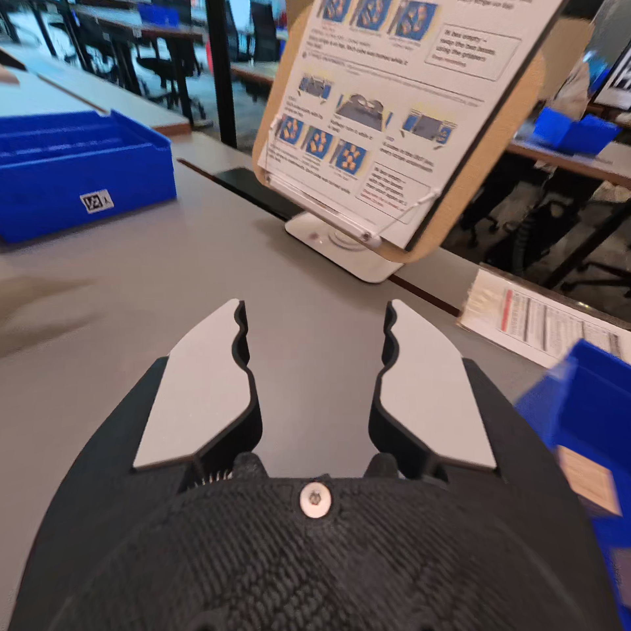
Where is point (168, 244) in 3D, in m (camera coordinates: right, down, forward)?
(-0.243, -0.117, 0.439)

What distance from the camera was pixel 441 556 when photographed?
4.3 centimetres

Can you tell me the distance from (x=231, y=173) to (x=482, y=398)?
73.2 centimetres

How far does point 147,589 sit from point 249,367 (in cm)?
27.6

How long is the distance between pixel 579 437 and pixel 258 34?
5.154 metres

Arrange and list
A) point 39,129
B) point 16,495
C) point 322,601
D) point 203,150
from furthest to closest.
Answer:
1. point 203,150
2. point 39,129
3. point 16,495
4. point 322,601

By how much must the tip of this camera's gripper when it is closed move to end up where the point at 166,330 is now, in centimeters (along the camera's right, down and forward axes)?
(-18.6, 2.6, 18.3)

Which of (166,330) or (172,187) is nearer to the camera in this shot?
(166,330)

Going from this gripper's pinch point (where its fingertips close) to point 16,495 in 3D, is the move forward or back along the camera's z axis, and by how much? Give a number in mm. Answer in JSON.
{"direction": "forward", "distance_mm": 64}

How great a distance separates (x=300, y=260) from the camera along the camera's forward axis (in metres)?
0.459

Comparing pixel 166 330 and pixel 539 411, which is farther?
pixel 166 330

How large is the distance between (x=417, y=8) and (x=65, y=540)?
1.563 ft

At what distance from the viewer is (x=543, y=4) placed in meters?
0.239

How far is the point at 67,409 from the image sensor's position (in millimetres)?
254

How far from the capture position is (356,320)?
1.249ft

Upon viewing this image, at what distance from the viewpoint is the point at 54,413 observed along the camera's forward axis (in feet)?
0.822

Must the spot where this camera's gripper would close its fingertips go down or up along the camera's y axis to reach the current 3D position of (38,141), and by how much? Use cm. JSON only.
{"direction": "up", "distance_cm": 30.9}

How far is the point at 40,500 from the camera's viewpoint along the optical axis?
0.208 meters

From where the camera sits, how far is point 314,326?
364 mm

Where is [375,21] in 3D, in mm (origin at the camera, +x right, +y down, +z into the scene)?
(71, -350, 316)

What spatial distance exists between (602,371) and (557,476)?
305mm

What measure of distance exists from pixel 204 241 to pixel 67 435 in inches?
12.73

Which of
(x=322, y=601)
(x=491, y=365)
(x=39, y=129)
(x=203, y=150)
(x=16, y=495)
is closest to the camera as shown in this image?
(x=322, y=601)

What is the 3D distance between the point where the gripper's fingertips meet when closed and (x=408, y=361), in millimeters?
69

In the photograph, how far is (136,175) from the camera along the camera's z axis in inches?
17.94

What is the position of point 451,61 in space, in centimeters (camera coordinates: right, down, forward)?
(14.4, -26.9, 28.1)

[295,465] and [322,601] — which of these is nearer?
[322,601]
